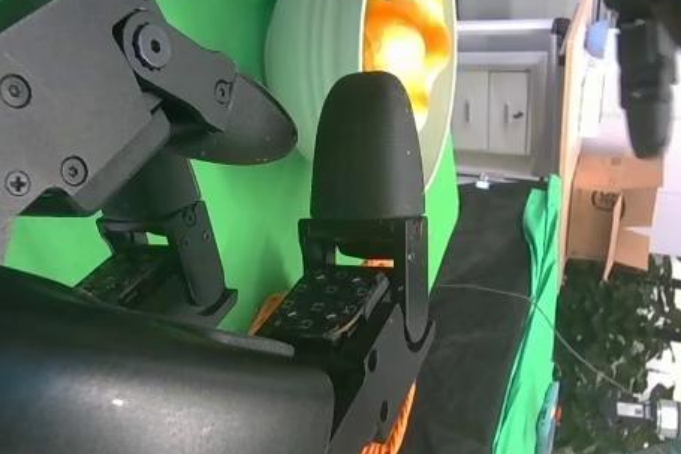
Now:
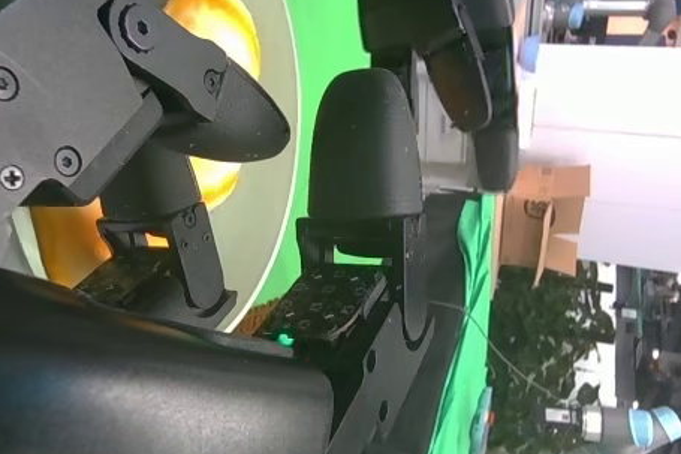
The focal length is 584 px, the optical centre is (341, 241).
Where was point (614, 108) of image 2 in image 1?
out of view
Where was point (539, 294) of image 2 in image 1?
[608, 291]
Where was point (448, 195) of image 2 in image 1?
[513, 184]
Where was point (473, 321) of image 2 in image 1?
[540, 311]
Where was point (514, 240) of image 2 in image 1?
[581, 233]
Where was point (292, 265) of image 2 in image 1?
hidden
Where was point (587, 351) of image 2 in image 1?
[660, 350]
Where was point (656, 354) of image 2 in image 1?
out of view
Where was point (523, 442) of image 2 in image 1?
[591, 443]
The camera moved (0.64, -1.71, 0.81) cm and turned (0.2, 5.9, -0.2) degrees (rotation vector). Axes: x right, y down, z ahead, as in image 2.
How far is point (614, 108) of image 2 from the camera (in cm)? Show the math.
In image 1: out of view, so can't triangulate
Estimated depth ≈ 216.6 cm
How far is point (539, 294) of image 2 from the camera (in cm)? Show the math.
In image 1: (608, 291)
Lens distortion: small
With the camera's turn undone = (608, 291) rotated by (-0.2, -5.9, 0.2) degrees = (538, 292)
Parallax in y = 292 - 294 = -2 px, too small to triangulate
Estimated depth ≈ 419.0 cm
